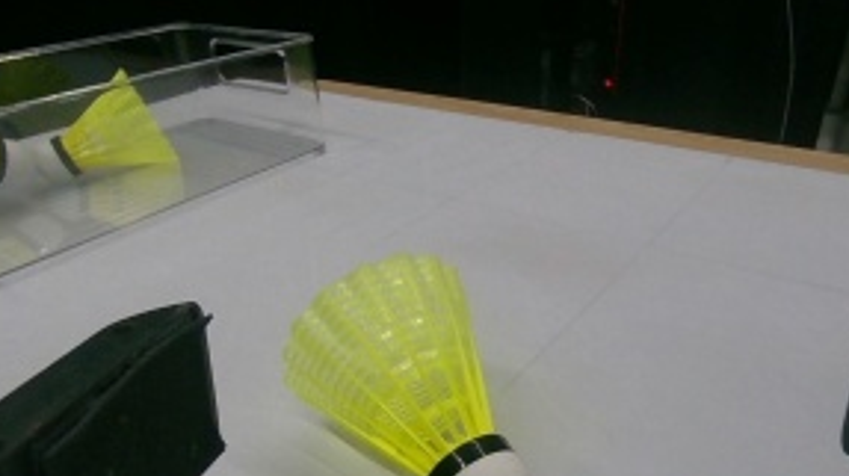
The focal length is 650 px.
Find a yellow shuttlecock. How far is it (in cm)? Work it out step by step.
Position in the image: (113, 137)
Opposite edges: (70, 167), (149, 114)
Size in the image = sqrt((149 - 70)**2 + (167 - 114)**2) = 95 px
True size ~ 4.7 cm
Distance = focal length * true size / size in the image = 650 * 4.7 / 95 = 32.2 cm
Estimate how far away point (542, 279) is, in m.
0.298
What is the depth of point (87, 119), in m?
0.314
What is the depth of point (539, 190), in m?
0.385
